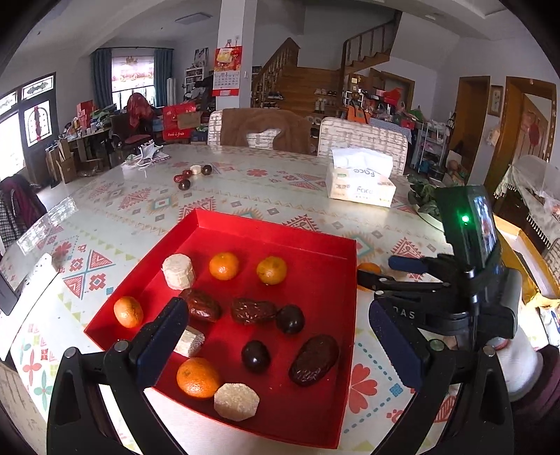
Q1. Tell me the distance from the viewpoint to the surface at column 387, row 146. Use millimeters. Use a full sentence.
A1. The surface at column 387, row 146 is at a depth of 805 mm.

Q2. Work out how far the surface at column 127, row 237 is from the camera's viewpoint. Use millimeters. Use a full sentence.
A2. The distance between the lens and the surface at column 127, row 237 is 295 mm.

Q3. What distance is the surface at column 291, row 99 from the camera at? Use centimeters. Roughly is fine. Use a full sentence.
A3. Looking through the camera, the surface at column 291, row 99 is about 326 cm away.

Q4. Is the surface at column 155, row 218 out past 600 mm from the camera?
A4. No.

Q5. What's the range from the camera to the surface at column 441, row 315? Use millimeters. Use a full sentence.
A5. The distance between the lens and the surface at column 441, row 315 is 110 mm.

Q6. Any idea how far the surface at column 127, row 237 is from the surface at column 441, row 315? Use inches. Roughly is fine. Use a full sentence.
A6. The distance of the surface at column 127, row 237 from the surface at column 441, row 315 is about 16 in.

